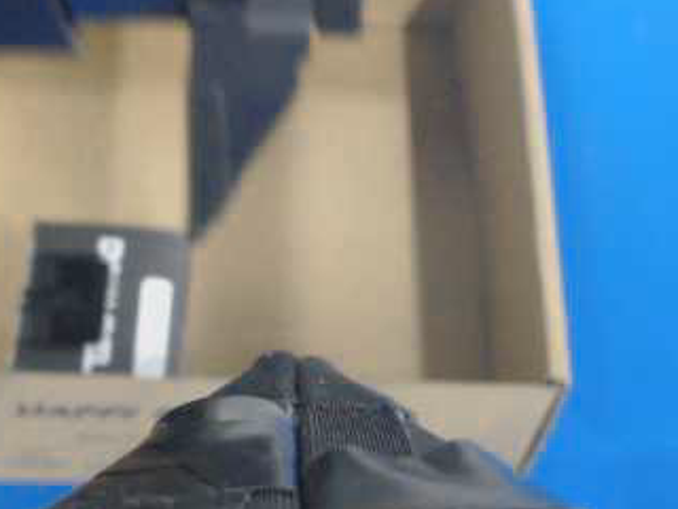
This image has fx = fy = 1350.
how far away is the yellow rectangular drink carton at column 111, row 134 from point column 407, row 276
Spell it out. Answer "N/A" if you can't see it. N/A
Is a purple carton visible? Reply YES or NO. NO
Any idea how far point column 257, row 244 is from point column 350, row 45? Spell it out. ten centimetres
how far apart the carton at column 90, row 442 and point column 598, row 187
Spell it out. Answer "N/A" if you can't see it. twenty centimetres
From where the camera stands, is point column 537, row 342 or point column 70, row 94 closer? point column 537, row 342
